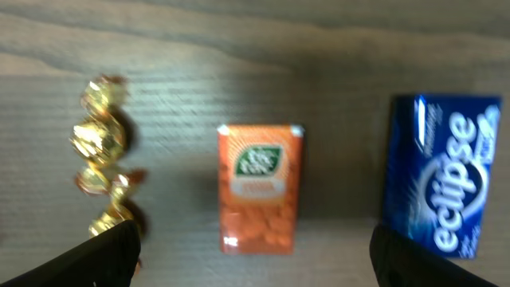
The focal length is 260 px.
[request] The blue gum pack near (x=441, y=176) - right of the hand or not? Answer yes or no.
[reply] yes
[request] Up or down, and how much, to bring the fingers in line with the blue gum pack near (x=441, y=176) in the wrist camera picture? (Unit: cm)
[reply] up 1.3 centimeters
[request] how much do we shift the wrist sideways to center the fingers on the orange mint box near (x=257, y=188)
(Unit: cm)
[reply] right 0.2 centimeters
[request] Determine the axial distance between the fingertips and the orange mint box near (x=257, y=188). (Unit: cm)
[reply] around 2.8 centimeters
